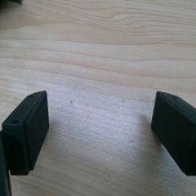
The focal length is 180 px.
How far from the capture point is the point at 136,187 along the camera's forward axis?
3.68 inches

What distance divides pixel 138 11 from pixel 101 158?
0.429 feet

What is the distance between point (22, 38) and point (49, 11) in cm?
3.9

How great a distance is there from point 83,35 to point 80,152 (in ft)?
0.302

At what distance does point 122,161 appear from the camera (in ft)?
0.326

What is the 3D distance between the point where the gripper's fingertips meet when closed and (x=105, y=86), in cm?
1.7

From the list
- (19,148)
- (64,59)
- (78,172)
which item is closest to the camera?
(19,148)

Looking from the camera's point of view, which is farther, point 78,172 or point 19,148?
point 78,172

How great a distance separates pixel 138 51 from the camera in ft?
0.451

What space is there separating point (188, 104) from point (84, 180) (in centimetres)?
6.3

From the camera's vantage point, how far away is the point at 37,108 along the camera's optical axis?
7.4cm

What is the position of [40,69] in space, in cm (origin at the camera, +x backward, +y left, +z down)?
(-12.5, 4.1, -2.0)

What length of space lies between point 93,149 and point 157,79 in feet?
0.216

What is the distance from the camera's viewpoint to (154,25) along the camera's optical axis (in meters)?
0.152

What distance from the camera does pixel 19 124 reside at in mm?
60

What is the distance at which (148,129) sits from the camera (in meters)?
0.109

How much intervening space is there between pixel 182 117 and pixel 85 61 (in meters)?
0.080

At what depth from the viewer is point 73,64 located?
5.05 inches

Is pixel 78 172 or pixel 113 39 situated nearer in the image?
pixel 78 172

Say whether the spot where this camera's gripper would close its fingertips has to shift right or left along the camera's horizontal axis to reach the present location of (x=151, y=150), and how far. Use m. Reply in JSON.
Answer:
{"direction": "right", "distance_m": 0.029}

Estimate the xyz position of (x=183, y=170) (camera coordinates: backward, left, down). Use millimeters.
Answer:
(-71, -33, 28)

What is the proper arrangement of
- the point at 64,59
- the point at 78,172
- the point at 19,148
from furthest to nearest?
the point at 64,59
the point at 78,172
the point at 19,148

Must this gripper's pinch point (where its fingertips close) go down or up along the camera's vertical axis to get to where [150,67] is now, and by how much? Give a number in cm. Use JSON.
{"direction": "up", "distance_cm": 2.9}

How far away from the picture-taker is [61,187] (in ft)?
0.298

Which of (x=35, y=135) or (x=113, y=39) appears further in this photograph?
(x=113, y=39)

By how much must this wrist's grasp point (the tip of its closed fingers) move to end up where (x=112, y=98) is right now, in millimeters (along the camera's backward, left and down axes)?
(-5, -8, -6)

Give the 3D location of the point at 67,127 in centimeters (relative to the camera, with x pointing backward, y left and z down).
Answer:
(-10.6, 1.9, 1.8)
